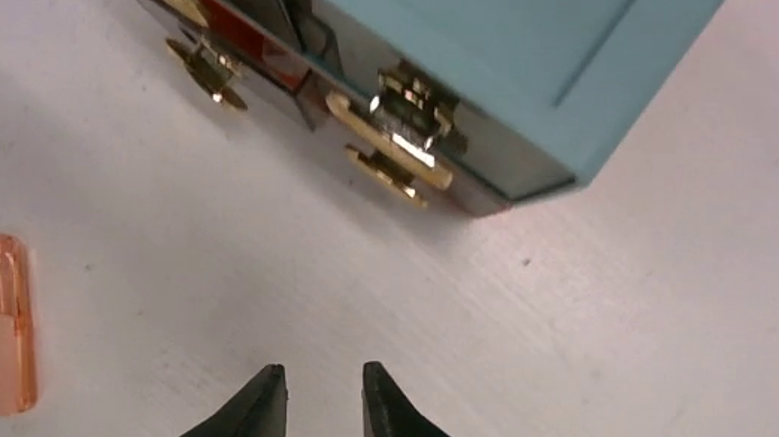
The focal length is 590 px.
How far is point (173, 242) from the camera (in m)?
0.277
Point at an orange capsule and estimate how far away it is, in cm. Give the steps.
Pixel: (2, 324)
Edges: (5, 234), (5, 415)
Apparent span = 415 - 234 = 181 px
Physical span ≈ 8.5 cm
Depth = focal length × physical span / apparent span = 590 × 8.5 / 181 = 27.7 cm
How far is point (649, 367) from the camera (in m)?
0.269
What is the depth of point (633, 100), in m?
0.118
